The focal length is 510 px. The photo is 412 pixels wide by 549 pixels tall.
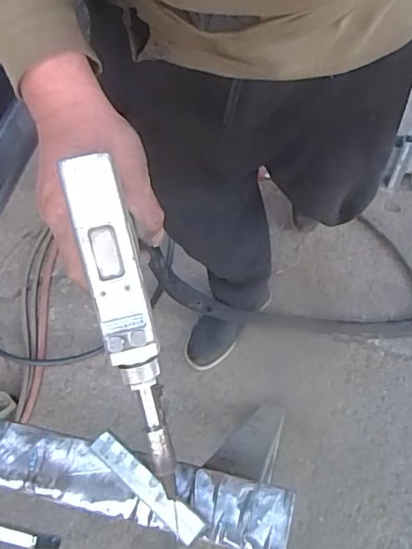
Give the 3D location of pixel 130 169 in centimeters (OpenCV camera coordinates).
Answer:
(-5.2, -7.4, 36.0)

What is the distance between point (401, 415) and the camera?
42.68 inches

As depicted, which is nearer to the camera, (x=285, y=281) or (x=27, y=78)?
(x=27, y=78)

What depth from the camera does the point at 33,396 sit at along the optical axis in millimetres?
1184

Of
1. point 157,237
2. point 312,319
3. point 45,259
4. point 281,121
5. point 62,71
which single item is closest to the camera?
point 62,71

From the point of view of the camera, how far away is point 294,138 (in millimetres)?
610

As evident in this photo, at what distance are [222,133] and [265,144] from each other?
0.057 m

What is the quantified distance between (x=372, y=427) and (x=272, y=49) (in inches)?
34.35

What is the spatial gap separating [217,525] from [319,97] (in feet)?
1.458

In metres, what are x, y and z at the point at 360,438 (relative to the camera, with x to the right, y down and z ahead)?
(0.336, 0.356, 1.076)

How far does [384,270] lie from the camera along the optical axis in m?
1.272

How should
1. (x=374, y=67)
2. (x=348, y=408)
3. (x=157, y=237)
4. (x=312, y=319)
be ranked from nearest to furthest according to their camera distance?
(x=157, y=237) < (x=374, y=67) < (x=348, y=408) < (x=312, y=319)

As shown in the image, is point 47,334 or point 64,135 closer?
point 64,135

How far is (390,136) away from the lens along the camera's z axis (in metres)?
0.631

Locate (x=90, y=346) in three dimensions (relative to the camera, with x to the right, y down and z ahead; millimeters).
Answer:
(-274, 172, 1227)

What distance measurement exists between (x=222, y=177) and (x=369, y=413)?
2.294 ft

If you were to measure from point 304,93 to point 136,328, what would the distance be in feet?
1.189

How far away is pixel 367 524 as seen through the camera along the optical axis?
0.995 meters

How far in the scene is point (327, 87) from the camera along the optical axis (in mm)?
551

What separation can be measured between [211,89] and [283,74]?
8.2 centimetres

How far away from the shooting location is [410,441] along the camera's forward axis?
105.8cm

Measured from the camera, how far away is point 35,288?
4.417 feet

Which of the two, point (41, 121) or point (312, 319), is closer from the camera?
point (41, 121)
